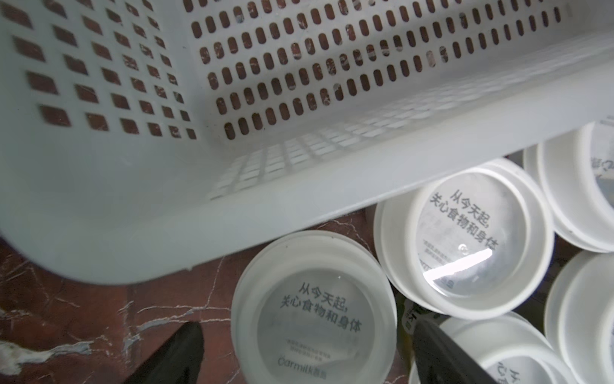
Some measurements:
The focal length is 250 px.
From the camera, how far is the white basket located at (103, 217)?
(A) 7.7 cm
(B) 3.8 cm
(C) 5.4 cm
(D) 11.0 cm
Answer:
A
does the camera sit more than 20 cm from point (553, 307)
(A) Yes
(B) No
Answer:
B
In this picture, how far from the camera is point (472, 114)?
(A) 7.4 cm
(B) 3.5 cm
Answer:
A
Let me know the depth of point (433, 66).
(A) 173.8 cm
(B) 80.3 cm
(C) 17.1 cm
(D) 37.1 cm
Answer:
C
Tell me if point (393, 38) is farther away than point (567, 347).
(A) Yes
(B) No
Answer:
A
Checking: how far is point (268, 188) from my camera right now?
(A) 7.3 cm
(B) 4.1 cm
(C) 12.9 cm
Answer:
A
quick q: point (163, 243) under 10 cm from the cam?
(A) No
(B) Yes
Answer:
B
